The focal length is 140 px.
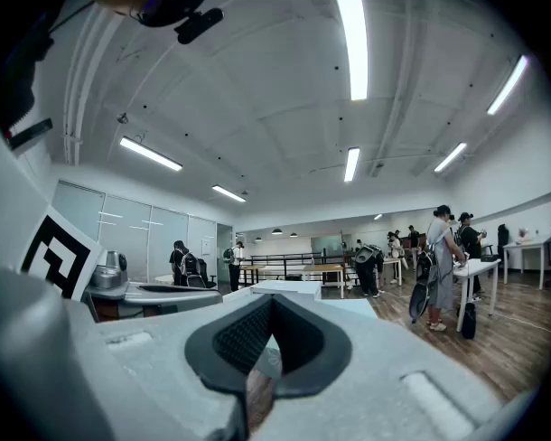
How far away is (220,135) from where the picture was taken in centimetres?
249.0

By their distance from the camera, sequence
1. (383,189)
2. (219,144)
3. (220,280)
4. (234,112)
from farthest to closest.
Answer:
(220,280) > (383,189) > (219,144) > (234,112)

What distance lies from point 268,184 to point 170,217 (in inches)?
127.84

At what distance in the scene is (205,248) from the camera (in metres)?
3.828

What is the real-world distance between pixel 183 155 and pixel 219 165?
945mm

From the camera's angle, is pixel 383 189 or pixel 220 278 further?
pixel 220 278

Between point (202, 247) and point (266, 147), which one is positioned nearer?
point (266, 147)

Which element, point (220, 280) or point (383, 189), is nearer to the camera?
point (383, 189)

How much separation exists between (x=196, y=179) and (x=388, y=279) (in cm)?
652.1

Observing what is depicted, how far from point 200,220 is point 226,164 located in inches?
70.85

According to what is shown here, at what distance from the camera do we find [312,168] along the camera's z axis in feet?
12.512

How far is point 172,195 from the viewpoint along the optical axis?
304.1 cm

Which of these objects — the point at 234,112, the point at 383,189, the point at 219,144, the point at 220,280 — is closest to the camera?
the point at 234,112

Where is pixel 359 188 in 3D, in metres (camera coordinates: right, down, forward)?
(2.642, -1.024, 3.849)

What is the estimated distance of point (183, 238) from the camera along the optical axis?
3200mm

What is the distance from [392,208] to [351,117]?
115.18 inches

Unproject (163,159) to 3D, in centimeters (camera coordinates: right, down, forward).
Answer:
(-188.8, -105.6, 184.0)

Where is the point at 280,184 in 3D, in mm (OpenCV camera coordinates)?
(176, -1265, 4753)

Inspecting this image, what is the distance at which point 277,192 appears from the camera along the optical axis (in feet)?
15.956

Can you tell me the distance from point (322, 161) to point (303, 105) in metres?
1.777

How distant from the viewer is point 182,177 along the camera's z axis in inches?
128.76

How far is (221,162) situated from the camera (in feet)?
11.067

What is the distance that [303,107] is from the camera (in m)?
1.979
